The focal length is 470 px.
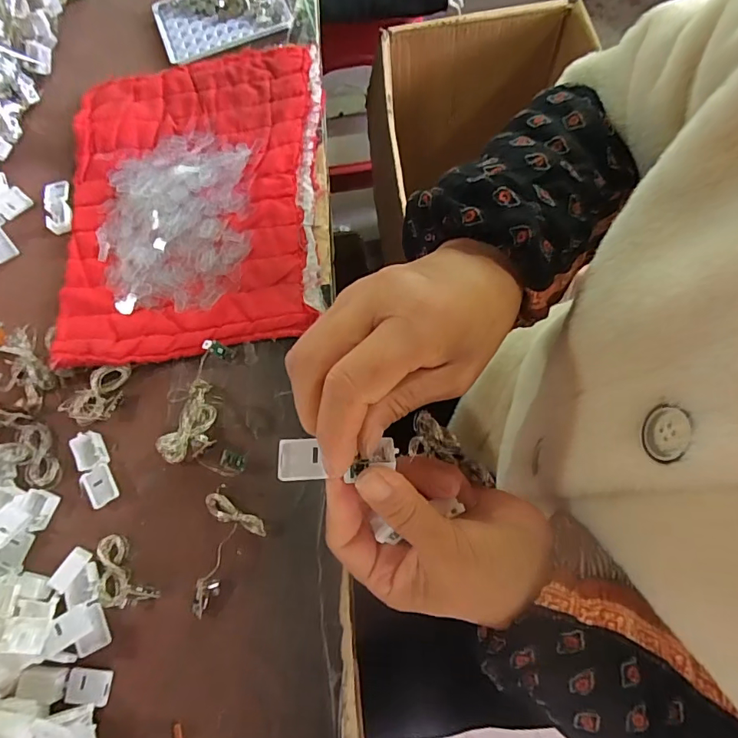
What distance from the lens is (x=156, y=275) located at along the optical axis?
1.287 feet

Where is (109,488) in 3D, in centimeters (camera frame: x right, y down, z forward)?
(-18.7, 8.6, 34.2)

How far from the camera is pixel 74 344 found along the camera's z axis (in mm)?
366

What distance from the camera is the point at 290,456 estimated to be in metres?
0.228

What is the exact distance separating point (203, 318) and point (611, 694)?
0.348 m

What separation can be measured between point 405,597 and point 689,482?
0.454ft

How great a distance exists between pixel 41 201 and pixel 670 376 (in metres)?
0.515

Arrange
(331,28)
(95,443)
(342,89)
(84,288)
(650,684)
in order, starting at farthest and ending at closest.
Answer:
(342,89) > (331,28) > (84,288) > (95,443) > (650,684)

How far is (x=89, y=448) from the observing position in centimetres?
35.3

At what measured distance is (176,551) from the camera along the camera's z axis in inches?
13.04

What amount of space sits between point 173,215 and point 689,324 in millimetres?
379

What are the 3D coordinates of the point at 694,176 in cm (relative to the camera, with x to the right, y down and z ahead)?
(14.3, -8.4, 20.8)

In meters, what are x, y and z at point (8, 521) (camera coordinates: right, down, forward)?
(-0.252, 0.107, 0.333)

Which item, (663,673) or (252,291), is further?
(252,291)

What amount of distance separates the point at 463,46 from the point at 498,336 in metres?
0.793

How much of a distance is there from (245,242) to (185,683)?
1.054 ft

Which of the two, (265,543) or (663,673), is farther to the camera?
(265,543)

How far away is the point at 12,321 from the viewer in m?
0.397

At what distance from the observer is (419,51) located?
81.0 cm

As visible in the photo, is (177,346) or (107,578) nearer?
(107,578)

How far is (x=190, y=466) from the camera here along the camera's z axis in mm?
348

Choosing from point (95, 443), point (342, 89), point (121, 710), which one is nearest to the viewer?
point (121, 710)

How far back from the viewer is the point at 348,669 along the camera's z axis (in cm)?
30.2
